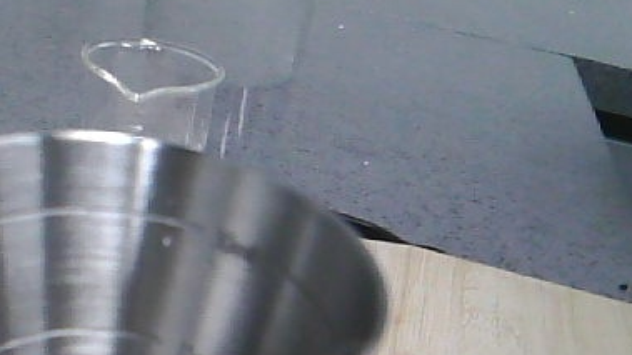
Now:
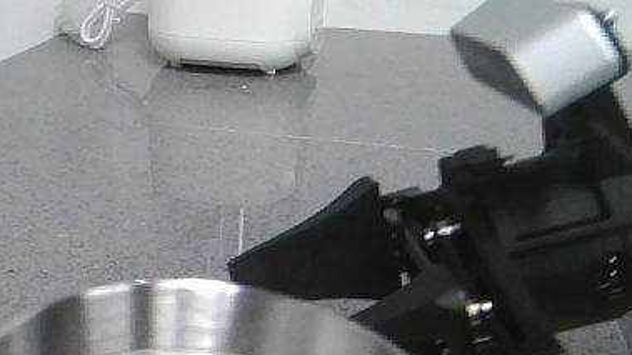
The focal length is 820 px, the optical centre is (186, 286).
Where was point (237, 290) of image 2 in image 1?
moved
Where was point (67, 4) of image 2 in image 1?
out of view
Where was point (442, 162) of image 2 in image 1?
moved
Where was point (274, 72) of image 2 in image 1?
out of view
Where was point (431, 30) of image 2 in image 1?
out of view
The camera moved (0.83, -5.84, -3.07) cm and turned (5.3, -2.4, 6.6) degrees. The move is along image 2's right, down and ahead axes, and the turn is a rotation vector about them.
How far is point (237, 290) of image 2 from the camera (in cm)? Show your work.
In image 1: it moved, so can't triangulate
Estimated depth ≈ 9.8 cm
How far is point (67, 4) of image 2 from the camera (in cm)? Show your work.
In image 1: out of view, so can't triangulate
Estimated depth ≈ 112.3 cm
